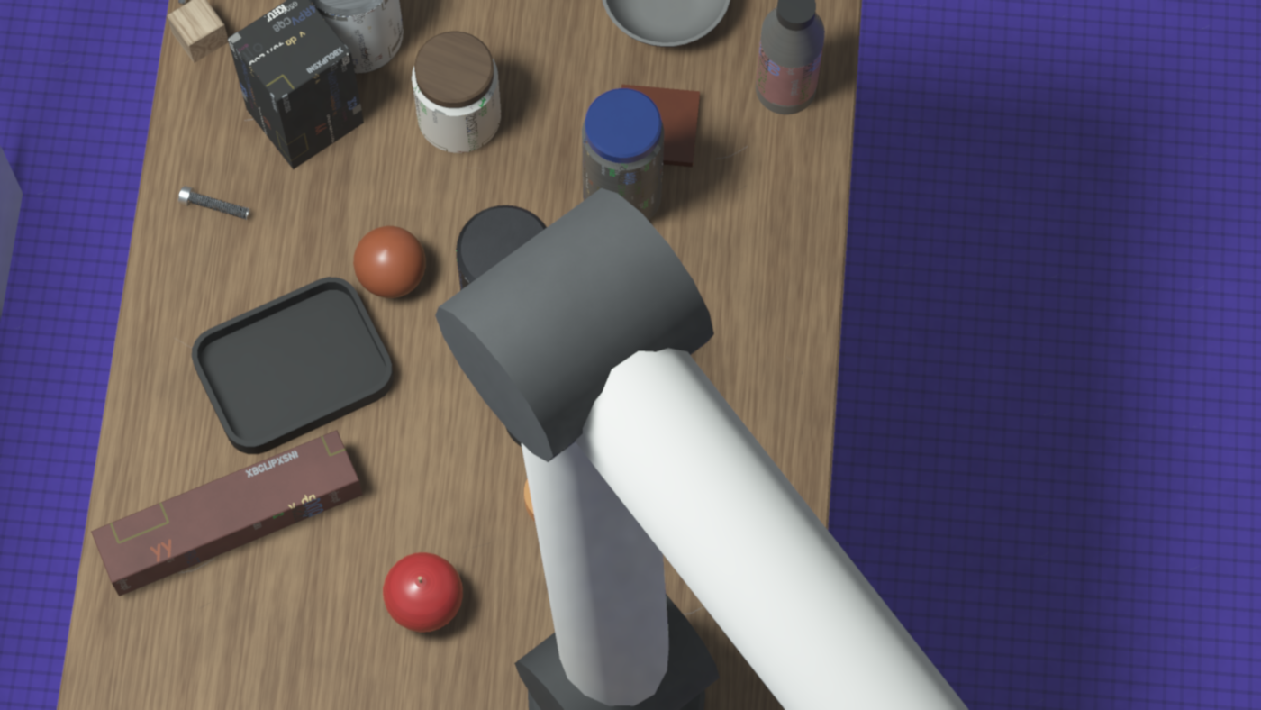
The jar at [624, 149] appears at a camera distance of 220 cm.
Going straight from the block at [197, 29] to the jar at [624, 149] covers 39 cm.
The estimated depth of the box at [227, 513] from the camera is 221 cm.
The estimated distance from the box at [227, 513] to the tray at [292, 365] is 14 cm.
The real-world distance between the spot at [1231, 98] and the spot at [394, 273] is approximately 121 cm.
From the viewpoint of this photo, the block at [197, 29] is 236 cm away.
